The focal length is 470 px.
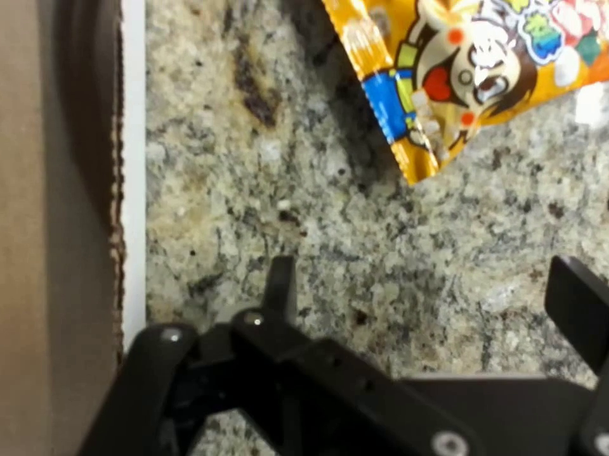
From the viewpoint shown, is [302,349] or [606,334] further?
[606,334]

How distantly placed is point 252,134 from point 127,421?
0.117 m

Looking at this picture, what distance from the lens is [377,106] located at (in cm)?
16.3

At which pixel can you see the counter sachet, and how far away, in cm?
[474, 70], 15.2 cm

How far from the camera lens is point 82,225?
18.0 centimetres

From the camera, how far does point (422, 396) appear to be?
0.284 ft

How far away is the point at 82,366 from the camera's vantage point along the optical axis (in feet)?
0.628

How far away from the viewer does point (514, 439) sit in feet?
0.257

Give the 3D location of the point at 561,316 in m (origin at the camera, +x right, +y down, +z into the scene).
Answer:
(0.084, 0.029, 0.146)

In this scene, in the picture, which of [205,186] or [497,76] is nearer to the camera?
[497,76]

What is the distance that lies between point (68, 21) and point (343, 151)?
10.5cm

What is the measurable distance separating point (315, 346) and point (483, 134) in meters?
0.126

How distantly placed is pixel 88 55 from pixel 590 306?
0.182m

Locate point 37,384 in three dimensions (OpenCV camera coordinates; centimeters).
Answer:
(-10.5, 6.2, 19.2)

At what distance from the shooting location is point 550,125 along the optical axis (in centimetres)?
18.1

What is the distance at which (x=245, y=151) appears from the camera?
18.0 cm

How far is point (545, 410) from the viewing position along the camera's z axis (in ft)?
0.278

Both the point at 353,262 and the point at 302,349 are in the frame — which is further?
the point at 353,262
